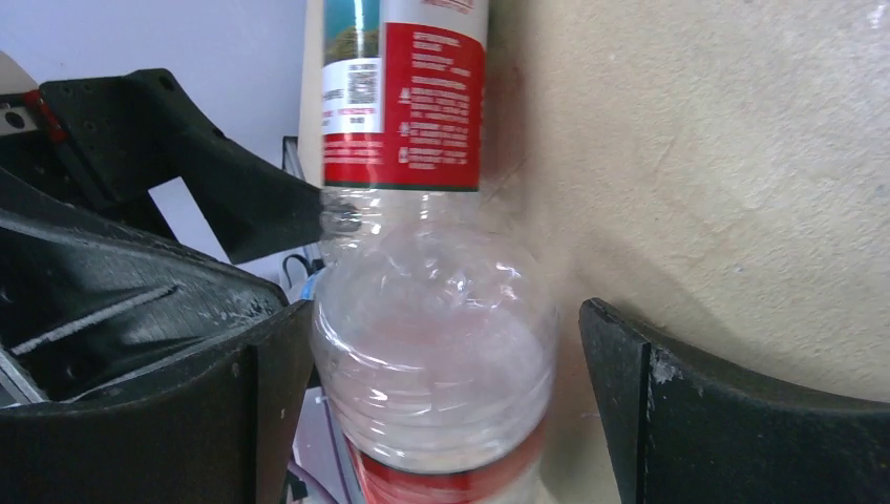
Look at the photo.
* **fingertip-to-bottle at (437,328) lateral offset:** 3 millimetres to the left
